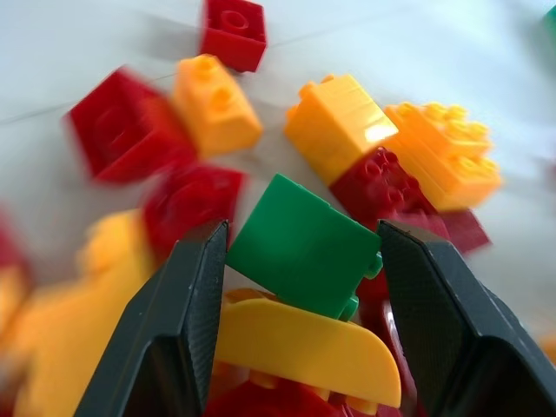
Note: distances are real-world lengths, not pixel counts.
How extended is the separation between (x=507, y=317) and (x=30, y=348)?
0.104m

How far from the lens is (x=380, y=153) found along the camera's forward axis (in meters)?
0.157

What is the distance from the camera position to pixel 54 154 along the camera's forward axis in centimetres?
12.3

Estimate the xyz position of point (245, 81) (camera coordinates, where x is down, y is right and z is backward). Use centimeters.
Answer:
(-6.6, -1.6, -17.4)

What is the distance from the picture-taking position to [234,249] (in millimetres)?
102

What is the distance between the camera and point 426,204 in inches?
6.11

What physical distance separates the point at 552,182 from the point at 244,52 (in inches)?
8.83

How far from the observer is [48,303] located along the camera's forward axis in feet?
0.278

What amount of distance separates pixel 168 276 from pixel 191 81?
94mm

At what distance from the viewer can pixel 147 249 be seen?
0.100 m

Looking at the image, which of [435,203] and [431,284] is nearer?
[431,284]

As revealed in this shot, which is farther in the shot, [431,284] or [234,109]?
[234,109]

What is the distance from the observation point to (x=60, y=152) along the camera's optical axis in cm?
12.4

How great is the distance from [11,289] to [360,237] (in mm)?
94

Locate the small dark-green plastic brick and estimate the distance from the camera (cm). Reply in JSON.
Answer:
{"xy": [304, 244], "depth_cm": 10.1}

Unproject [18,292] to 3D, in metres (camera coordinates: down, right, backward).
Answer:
(0.022, -0.068, -0.088)

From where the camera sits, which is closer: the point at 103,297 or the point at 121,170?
the point at 103,297

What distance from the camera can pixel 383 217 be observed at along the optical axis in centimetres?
15.0
